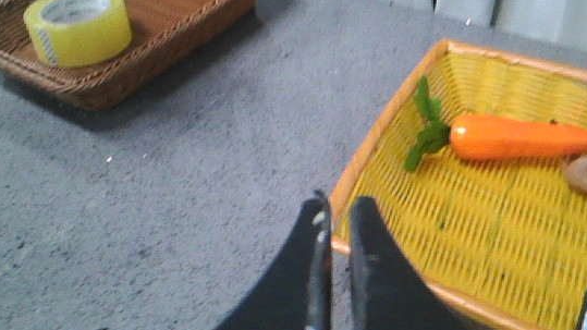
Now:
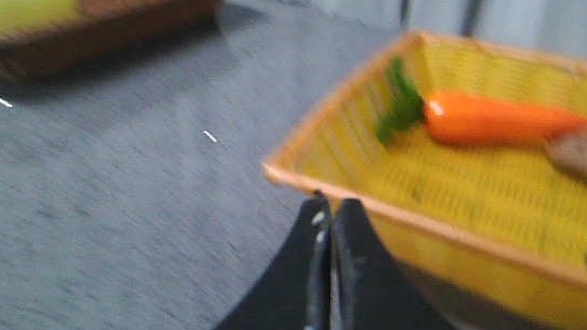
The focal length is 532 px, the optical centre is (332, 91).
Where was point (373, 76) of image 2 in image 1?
[401, 107]
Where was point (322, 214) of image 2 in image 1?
on the gripper
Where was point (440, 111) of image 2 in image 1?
[463, 136]
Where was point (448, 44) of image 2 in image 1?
[471, 52]
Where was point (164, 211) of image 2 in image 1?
[233, 246]
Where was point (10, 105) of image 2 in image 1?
[92, 136]
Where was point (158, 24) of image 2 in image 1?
[203, 34]
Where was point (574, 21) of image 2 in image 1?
out of view
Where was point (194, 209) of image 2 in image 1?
[256, 243]
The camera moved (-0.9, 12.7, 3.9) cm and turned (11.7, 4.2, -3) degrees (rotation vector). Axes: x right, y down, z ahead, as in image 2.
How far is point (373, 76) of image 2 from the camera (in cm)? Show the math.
In image 1: (401, 107)
Lens distortion: small
With the camera's turn undone = (401, 107) rotated by (-11.7, -4.2, 3) degrees = (359, 220)
Disparity in y = 220 − 76 = 144 px
Pixels from centre = 220 − 91 = 129 px
Depth = (focal length × move down − pixels from centre × move ahead) / disparity = (532 × 12.7 − 129 × 3.9) / 144 = (6756.4 − 503.1) / 144 = 6253.3 / 144 = 43.4 cm
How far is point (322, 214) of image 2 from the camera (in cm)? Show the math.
In image 1: it moves with the camera, so can't triangulate
Depth by eye ≈ 10.2 cm
